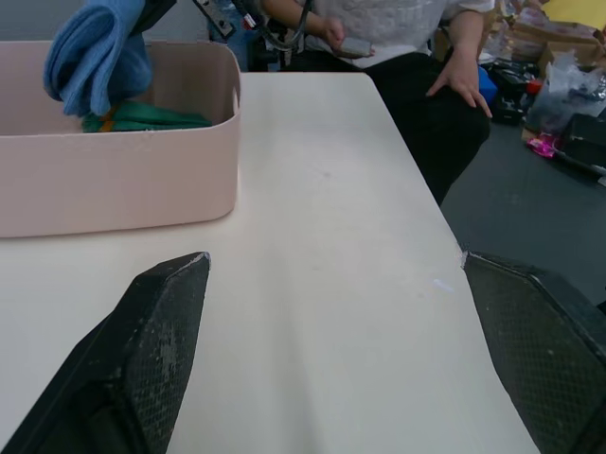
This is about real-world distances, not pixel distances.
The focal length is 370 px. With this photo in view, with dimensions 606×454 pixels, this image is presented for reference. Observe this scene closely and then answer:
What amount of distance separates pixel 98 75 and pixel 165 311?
28.4cm

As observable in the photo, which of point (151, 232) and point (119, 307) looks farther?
point (151, 232)

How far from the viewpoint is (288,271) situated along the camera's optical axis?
28.7 cm

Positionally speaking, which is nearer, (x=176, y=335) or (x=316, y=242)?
(x=176, y=335)

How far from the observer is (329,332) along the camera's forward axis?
9.85 inches

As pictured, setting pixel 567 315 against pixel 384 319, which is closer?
pixel 567 315

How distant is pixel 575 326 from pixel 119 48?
1.072 ft

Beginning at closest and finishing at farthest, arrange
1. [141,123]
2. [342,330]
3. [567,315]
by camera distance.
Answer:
[567,315]
[342,330]
[141,123]

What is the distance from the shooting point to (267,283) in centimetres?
27.8

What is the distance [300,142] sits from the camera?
42.0 cm

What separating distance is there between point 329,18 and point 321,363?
2.871 ft

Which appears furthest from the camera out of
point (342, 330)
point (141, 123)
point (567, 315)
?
point (141, 123)

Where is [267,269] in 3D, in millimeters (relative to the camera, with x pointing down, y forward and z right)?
(33, 288, -28)

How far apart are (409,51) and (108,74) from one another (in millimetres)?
846

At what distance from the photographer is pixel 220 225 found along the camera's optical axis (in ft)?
1.05

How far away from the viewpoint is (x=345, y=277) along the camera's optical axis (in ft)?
0.94

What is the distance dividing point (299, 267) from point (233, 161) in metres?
0.10

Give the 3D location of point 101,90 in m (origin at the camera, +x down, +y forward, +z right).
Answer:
(-0.106, 0.286, -0.157)

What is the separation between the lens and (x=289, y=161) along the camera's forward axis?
39.3cm

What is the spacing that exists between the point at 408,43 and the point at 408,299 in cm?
86.2

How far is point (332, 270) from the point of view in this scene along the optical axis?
290mm

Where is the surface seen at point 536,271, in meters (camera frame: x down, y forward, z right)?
(0.009, 0.074, 0.047)

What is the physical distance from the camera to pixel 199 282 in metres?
0.09
